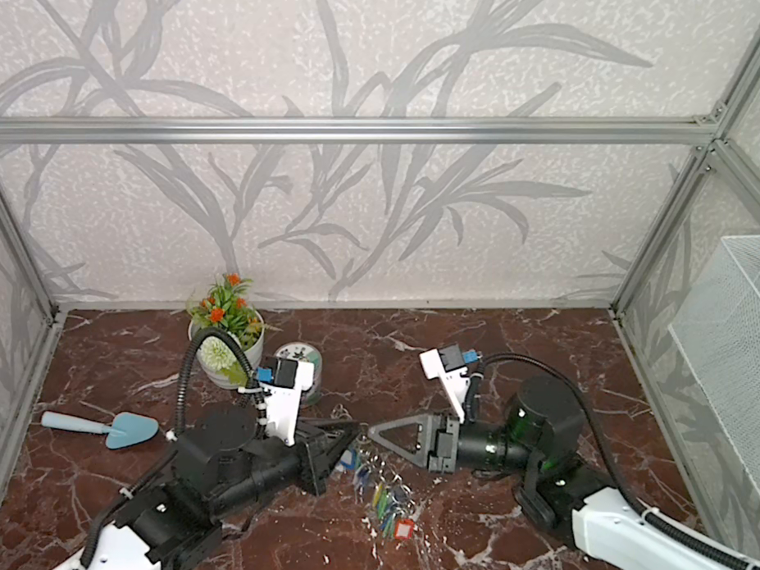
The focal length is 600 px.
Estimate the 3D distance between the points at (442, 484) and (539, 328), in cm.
43.0
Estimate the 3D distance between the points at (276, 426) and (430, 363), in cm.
19.6
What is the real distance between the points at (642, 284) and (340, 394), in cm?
65.4
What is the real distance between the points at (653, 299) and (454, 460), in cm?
78.3
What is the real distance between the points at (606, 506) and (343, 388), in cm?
57.7
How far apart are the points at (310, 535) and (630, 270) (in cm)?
83.8
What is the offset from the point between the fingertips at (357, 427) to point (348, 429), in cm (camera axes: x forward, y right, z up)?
-1.3, -1.2, 0.0
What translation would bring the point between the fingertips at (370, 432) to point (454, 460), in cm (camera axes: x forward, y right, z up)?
-6.3, 8.6, -2.3
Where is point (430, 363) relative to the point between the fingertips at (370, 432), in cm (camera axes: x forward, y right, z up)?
-2.0, 6.9, 8.3
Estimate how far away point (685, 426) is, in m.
1.097
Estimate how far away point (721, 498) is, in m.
0.999
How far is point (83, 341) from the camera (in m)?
1.189
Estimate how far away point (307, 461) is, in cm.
62.8
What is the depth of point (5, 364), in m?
1.131
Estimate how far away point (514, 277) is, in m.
1.245
